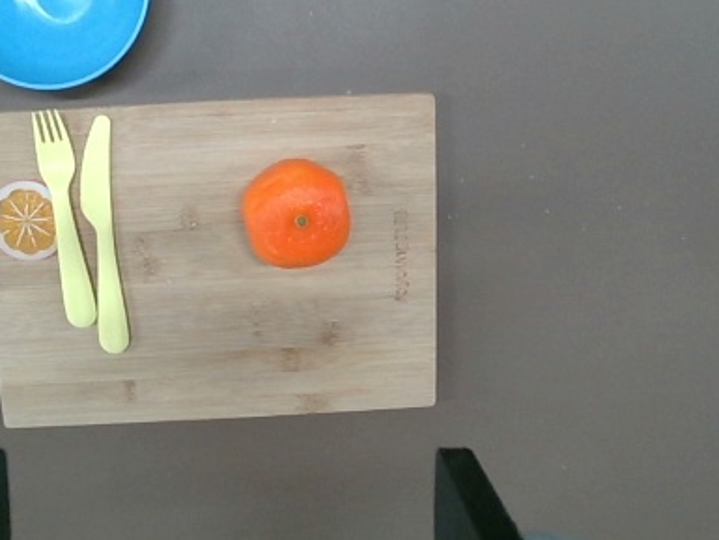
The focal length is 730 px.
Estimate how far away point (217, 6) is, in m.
0.513
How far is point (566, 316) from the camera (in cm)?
55.9
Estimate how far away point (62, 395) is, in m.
0.542
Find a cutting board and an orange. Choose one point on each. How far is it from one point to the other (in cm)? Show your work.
Cutting board: at (236, 337), depth ≈ 53.9 cm
Orange: at (294, 206), depth ≈ 46.3 cm
Offset across the image ≈ 10.7 cm
Depth offset = 53.9 − 46.3 = 7.6 cm
Total distance = √(offset across the image² + depth offset²) = √(10.7² + 7.6²) = 13.1 cm
